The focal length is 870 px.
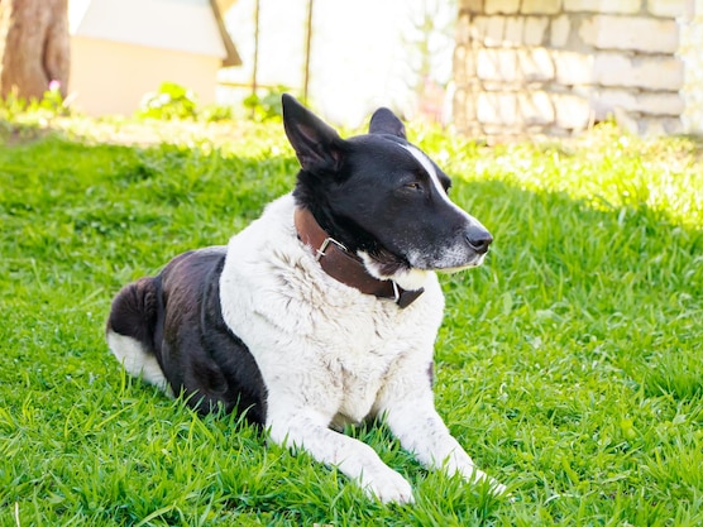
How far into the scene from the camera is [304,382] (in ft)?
9.22

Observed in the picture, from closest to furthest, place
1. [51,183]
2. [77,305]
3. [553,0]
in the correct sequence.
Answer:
[77,305]
[51,183]
[553,0]

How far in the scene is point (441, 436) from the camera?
278 centimetres

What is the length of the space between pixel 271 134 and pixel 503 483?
20.2 ft

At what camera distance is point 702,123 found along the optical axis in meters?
7.86

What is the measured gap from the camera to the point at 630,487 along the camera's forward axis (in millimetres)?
2668

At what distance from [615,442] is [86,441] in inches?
70.0

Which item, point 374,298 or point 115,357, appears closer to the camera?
point 374,298

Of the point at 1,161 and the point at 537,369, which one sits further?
the point at 1,161

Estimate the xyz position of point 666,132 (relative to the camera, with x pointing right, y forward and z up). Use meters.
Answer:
(2.79, 7.74, 1.16)

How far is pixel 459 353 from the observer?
13.2ft

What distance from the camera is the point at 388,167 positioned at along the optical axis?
285 centimetres

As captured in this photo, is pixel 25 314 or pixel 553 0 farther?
pixel 553 0

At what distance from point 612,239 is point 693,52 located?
3403 millimetres

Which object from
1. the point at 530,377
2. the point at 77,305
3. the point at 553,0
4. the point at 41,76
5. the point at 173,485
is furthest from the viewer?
the point at 41,76

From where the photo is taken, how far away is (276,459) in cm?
258

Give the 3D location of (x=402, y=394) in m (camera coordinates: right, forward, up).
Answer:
(0.17, 2.94, -0.44)

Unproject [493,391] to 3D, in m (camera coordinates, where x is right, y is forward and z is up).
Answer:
(0.58, 3.55, -0.52)

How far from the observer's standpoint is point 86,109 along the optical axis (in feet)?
48.1

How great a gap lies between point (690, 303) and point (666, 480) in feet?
8.16

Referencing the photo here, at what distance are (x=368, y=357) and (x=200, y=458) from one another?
2.11 ft

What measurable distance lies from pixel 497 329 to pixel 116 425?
2123mm

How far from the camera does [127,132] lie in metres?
8.77
